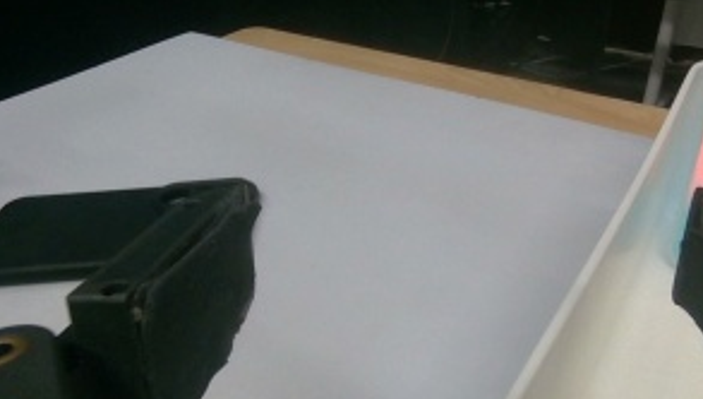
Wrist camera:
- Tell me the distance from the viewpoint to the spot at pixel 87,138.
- 45.4 centimetres
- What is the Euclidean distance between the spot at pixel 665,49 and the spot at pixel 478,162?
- 141.4 centimetres
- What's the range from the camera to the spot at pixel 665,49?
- 142.6 centimetres
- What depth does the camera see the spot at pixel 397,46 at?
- 159.4 centimetres
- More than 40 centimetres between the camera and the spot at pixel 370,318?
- no
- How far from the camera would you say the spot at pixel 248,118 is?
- 45.4 centimetres
